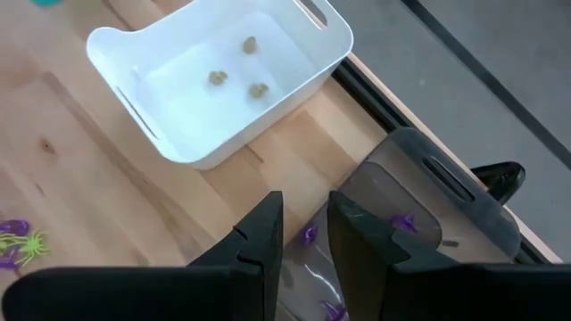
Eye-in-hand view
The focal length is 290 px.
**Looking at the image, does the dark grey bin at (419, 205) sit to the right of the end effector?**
Yes.

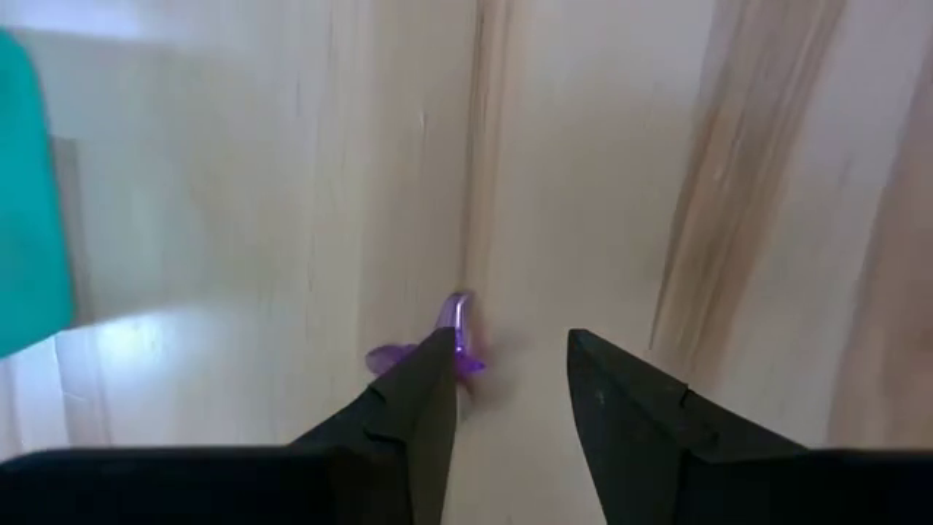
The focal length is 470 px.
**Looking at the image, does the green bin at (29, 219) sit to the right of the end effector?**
No.

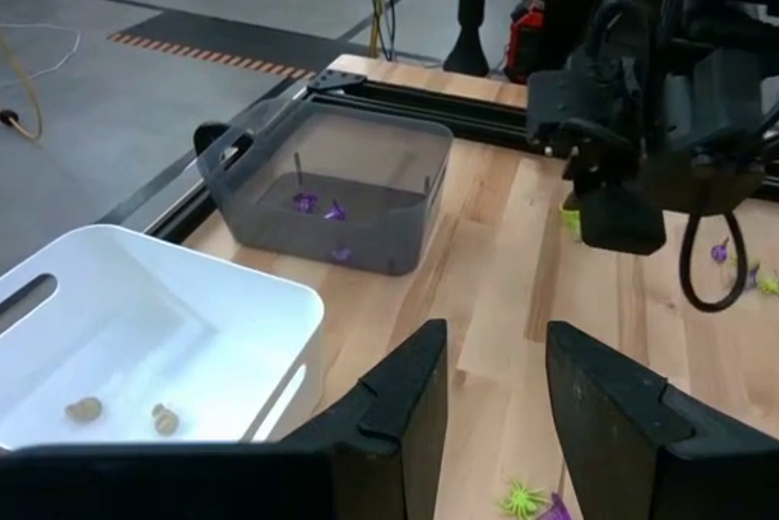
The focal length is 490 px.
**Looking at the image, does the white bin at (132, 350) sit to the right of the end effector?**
No.

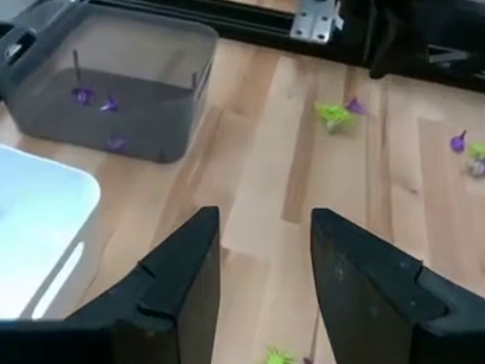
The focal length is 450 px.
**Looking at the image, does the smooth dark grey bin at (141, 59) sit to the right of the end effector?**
No.

